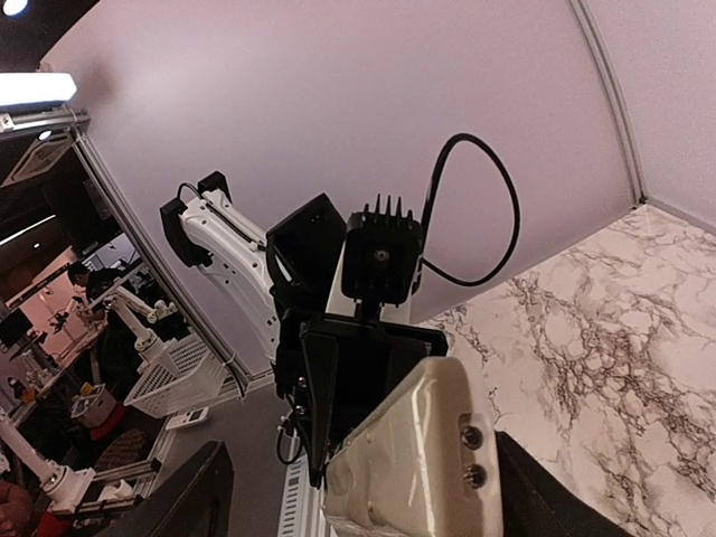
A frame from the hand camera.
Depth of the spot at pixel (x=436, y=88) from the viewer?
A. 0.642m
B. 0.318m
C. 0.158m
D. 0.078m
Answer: A. 0.642m
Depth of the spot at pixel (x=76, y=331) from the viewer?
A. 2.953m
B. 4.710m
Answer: A. 2.953m
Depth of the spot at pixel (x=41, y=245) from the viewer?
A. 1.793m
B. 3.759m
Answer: B. 3.759m
